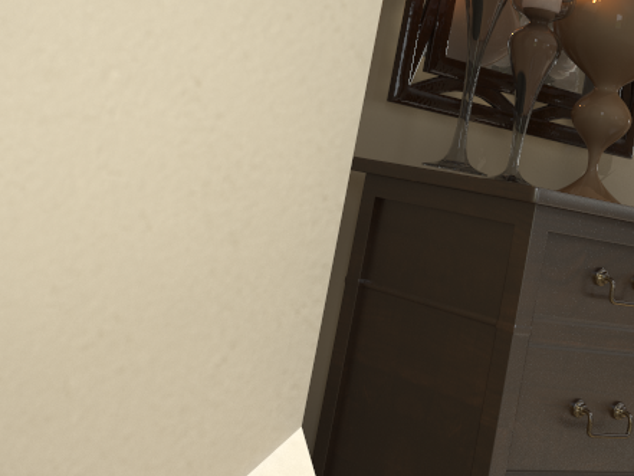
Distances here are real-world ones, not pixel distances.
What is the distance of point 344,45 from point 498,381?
4.20 feet

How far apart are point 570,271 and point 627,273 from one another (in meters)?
0.12

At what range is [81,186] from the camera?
0.45 m

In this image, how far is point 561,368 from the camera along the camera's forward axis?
1.80 meters

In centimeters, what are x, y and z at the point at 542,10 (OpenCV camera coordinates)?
(36, -36, 197)

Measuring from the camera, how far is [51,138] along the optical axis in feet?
1.43

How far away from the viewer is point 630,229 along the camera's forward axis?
1820mm

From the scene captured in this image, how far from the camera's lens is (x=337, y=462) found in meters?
2.01

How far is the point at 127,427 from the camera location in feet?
1.54

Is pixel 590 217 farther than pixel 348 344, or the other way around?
pixel 348 344

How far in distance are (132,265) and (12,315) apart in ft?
0.15

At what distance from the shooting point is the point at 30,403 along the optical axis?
449mm

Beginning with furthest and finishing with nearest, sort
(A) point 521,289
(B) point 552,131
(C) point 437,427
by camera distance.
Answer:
1. (B) point 552,131
2. (C) point 437,427
3. (A) point 521,289

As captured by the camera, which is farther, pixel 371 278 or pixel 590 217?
pixel 371 278

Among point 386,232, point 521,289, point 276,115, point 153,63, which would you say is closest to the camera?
point 153,63

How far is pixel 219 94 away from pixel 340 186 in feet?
0.22

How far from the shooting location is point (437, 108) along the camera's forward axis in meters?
2.13

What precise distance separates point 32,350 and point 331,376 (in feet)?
5.24

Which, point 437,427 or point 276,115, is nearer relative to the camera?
point 276,115

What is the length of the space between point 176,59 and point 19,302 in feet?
0.33

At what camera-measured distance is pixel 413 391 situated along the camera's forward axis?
6.18 feet

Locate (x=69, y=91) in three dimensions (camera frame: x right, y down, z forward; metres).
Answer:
(-0.08, -0.05, 0.44)

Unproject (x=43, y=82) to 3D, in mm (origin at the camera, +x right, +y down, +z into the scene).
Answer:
(-92, -52, 432)
